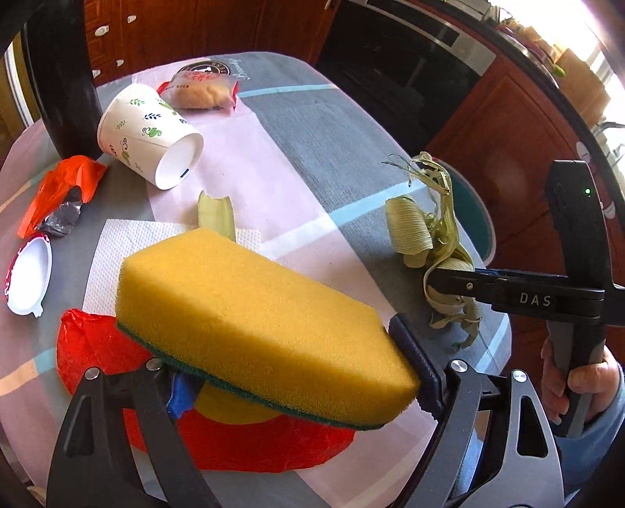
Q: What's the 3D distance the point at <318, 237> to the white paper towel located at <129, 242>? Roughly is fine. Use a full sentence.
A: As the crow flies, the point at <318, 237> to the white paper towel located at <129, 242> is 0.15 m.
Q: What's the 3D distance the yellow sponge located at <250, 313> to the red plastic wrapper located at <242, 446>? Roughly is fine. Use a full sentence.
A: As the crow flies, the yellow sponge located at <250, 313> to the red plastic wrapper located at <242, 446> is 0.11 m.
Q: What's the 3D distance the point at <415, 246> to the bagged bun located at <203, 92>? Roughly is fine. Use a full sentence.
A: As the crow flies, the point at <415, 246> to the bagged bun located at <203, 92> is 0.26 m.
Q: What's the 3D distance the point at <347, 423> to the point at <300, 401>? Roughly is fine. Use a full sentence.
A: As the crow flies, the point at <347, 423> to the point at <300, 401> is 0.02 m.
